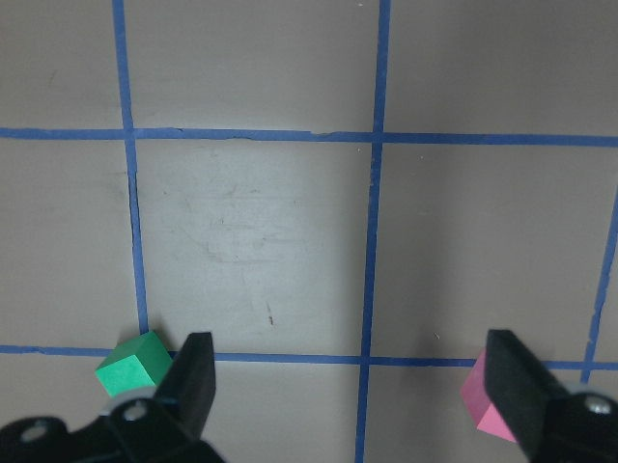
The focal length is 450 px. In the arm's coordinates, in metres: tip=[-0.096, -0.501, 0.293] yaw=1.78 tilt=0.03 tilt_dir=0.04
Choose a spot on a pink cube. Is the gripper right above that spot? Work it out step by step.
Pink cube: at (488, 420)
Where the gripper would land: (336, 200)
Offset right in the picture: about 0.146 m
Offset up in the picture: about -0.211 m
Picture right, in the arm's axes = (cos(yaw), sin(yaw)) = (cos(1.78), sin(1.78)) = (-0.208, 0.978)
Picture up, in the arm's axes = (-sin(yaw), cos(yaw)) = (-0.978, -0.208)
Move = offset right * picture right + offset up * picture up = 0.146 * (-0.208, 0.978) + (-0.211) * (-0.978, -0.208) = (0.176, 0.187) m
Target = tip + move = (-0.096, -0.501) + (0.176, 0.187) = (0.080, -0.314) m
Distance to move = sqrt(0.176^2 + 0.187^2) = 0.257 m
Lined up (within 0.02 m)? 0.257 >= 0.02, so no
